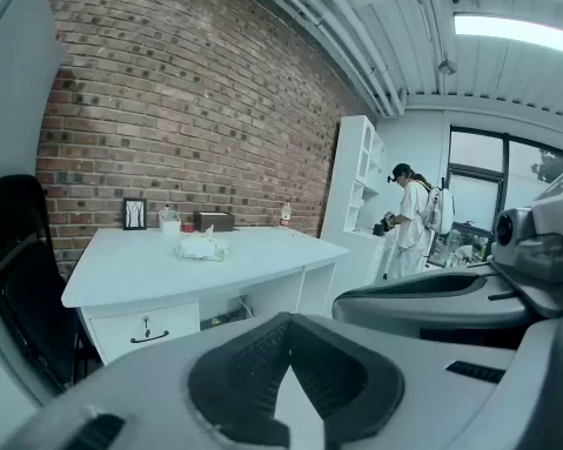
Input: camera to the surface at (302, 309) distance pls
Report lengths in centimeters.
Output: About 116.8 centimeters from the camera.
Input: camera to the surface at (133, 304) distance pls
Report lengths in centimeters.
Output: About 31.8 centimeters from the camera.
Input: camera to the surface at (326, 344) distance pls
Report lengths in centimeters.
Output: About 7.1 centimeters from the camera.
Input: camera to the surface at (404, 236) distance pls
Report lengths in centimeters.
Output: About 123.6 centimeters from the camera.
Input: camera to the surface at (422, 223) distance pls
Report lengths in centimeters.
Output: About 115.5 centimeters from the camera.
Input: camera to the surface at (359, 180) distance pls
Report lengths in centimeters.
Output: About 157.9 centimeters from the camera.
